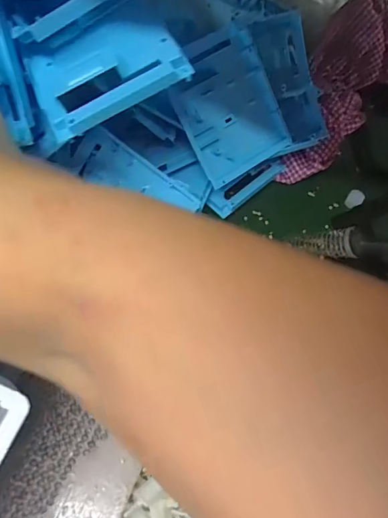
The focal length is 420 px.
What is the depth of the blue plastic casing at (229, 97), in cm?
50.6
